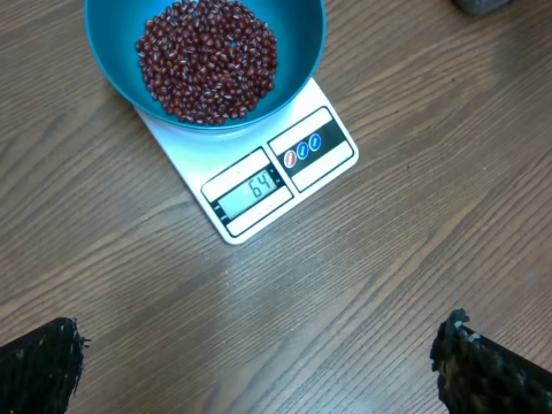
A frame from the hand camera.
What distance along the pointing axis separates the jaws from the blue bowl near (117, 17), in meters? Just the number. 0.247
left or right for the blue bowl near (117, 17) left
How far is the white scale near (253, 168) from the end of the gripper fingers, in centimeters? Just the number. 24.9
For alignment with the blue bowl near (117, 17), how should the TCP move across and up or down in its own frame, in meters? left: 0.111, up: 0.078
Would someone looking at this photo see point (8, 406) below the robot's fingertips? yes
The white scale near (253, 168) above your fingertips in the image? yes
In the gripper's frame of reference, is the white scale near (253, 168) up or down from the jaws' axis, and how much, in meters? down: 0.043
